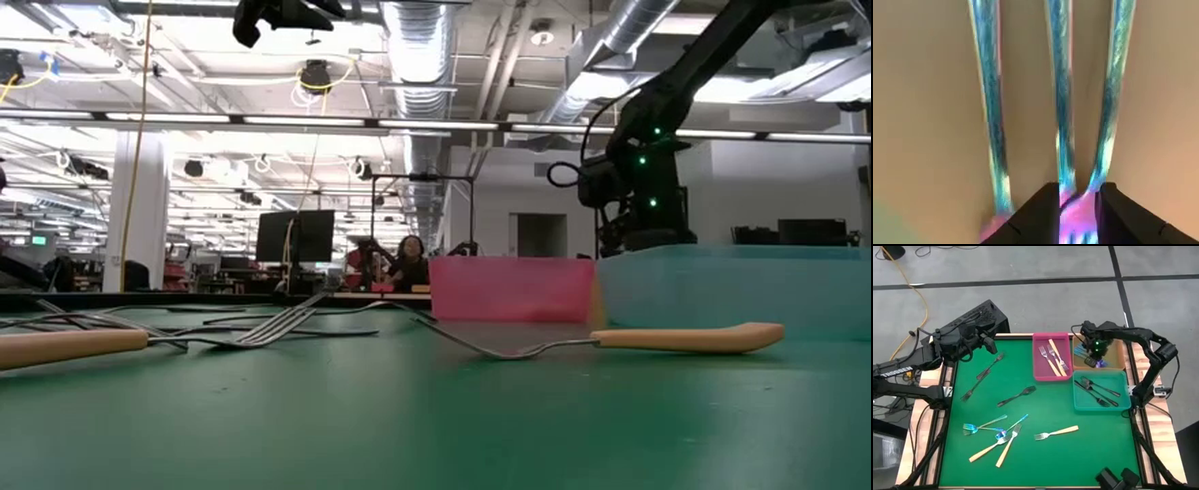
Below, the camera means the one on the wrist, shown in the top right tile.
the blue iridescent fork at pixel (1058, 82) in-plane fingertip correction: Left 0.007 metres / up 0.038 metres
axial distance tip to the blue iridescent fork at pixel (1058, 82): 0.009 metres
